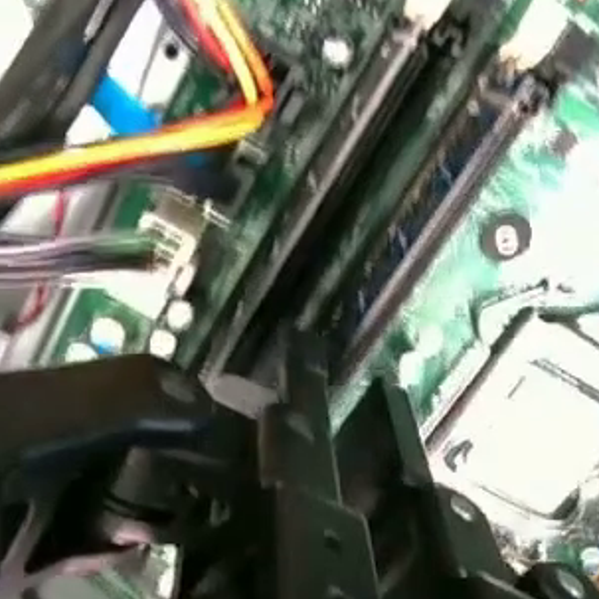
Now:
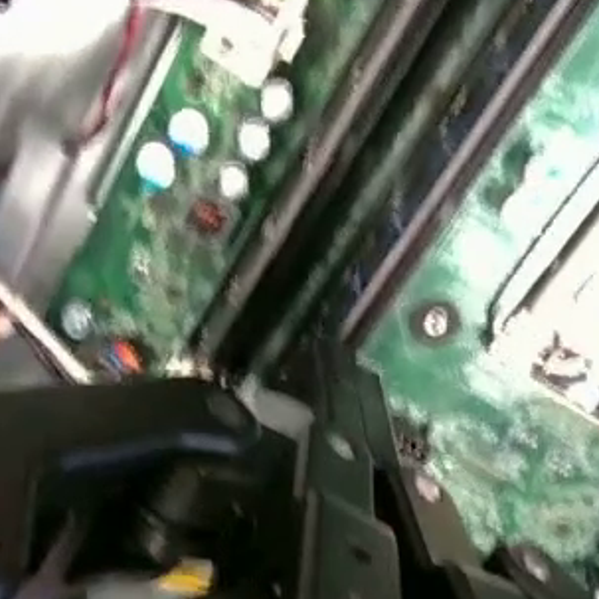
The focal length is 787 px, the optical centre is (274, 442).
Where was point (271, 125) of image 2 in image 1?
[176, 333]
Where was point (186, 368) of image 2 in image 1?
hidden
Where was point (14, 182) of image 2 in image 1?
out of view
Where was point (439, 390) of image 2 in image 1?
hidden
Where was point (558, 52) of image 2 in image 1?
[424, 268]
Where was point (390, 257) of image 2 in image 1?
hidden
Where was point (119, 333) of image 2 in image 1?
hidden
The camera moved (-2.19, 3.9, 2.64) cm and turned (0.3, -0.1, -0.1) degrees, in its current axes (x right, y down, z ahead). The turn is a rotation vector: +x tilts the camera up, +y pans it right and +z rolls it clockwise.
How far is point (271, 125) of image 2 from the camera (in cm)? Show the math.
In image 1: (176, 333)
Lens distortion: small
With the camera's turn undone = (176, 333) rotated by (-0.3, 0.1, 0.1) degrees = (178, 337)
Disparity in y = 337 - 125 = 212 px
Pixels from centre = 337 - 442 = -105 px
Depth = (focal length × move down - pixels from centre × move ahead) / disparity = (787 × 3.9 - (-105) × 2.64) / 212 = (3069.3 - (-277.2)) / 212 = 3346.5 / 212 = 15.8 cm
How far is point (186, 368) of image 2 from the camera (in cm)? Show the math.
In image 1: hidden, so can't triangulate
Depth ≈ 17.6 cm
